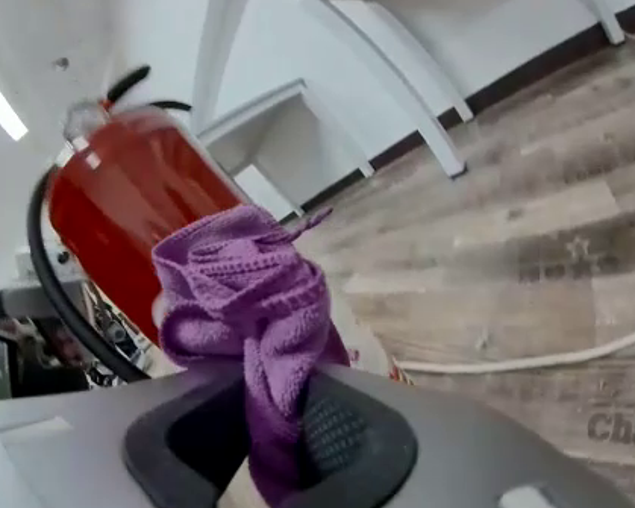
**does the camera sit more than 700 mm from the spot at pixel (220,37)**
yes

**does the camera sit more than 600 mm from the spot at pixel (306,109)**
yes

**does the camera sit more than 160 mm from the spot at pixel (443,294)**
yes

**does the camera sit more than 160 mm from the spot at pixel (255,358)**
no

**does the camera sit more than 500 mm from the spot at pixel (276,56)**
yes

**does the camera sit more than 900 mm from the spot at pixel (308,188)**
yes

